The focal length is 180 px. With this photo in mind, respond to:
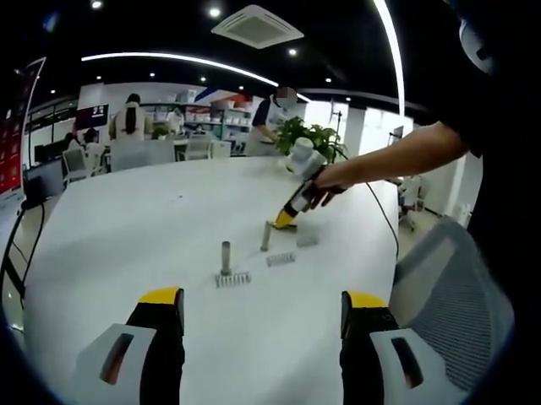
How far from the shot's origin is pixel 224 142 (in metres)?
3.036

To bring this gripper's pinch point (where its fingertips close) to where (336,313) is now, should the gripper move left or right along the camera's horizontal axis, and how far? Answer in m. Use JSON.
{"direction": "right", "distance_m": 0.094}

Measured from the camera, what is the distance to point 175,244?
1.001ft

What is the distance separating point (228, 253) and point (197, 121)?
17.089ft

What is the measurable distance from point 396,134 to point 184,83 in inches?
212.04

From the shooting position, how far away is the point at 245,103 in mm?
4947

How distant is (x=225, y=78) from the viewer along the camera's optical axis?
422.9cm

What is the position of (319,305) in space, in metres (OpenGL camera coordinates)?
(0.075, -0.138, -0.223)

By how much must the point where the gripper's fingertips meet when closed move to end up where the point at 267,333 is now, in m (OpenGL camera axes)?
(-0.004, -0.089, -0.060)

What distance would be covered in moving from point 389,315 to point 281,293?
0.191m

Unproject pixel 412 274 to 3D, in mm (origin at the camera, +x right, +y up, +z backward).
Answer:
(317, -143, -274)

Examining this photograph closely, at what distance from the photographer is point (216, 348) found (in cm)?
14.6

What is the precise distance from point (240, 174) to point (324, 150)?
17.69 inches

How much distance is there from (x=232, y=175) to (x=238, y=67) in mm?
4771

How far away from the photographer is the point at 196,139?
2670mm

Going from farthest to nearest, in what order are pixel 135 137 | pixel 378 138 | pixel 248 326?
pixel 378 138 → pixel 135 137 → pixel 248 326

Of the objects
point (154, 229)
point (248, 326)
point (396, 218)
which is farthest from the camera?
point (396, 218)

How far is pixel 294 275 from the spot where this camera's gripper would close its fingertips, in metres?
0.174

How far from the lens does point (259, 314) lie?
0.201 meters

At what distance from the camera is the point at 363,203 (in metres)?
0.697

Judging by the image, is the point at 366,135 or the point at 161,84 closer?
the point at 161,84

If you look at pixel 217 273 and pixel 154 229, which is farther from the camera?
pixel 154 229

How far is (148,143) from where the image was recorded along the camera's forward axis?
3.005 ft

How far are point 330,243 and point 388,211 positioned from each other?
0.475 meters

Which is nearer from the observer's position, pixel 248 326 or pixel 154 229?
pixel 248 326

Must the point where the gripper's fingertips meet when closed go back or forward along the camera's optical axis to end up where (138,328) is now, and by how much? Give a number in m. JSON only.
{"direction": "back", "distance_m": 0.064}

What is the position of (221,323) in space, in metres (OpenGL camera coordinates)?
(-0.055, -0.138, -0.179)
